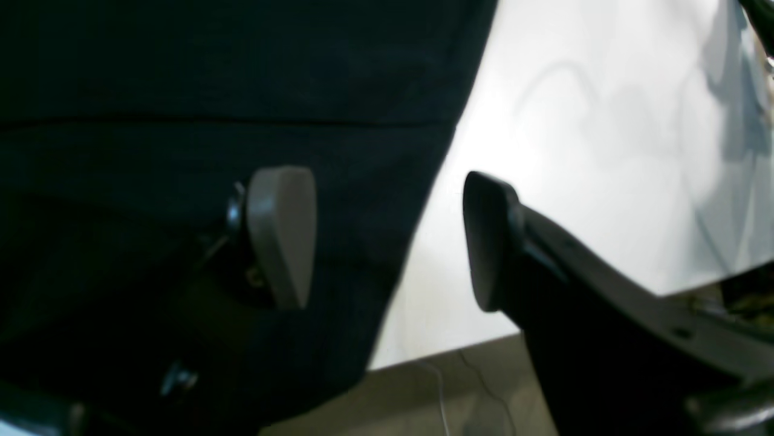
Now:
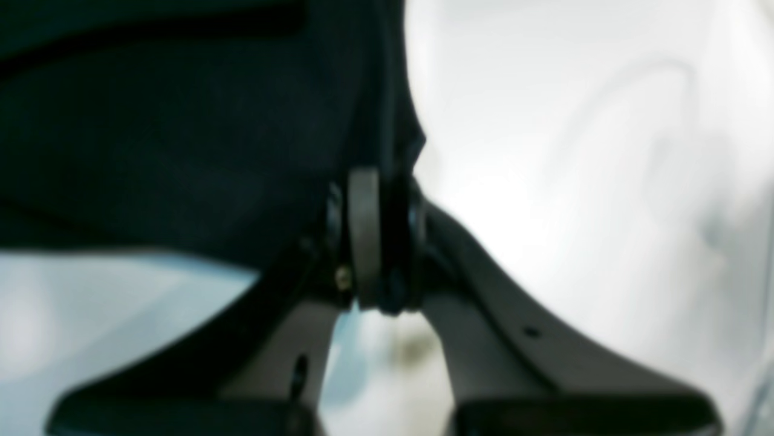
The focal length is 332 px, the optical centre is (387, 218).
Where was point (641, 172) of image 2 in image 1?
out of view
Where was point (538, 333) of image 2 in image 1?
on the gripper
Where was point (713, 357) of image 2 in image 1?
[709, 49]
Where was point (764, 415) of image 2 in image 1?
[758, 94]
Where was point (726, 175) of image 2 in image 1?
out of view
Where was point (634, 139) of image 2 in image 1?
out of view
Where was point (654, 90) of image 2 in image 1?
out of view
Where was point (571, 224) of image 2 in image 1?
out of view
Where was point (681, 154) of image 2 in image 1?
out of view
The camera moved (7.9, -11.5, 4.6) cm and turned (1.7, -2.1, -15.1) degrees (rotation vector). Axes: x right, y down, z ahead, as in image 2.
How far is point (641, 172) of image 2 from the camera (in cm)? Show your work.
Same point in image 1: out of view, so can't triangulate
Depth by eye ≈ 14.9 cm
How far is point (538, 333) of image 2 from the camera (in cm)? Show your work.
Same point in image 1: it moves with the camera, so can't triangulate
Depth by eye ≈ 5.7 cm
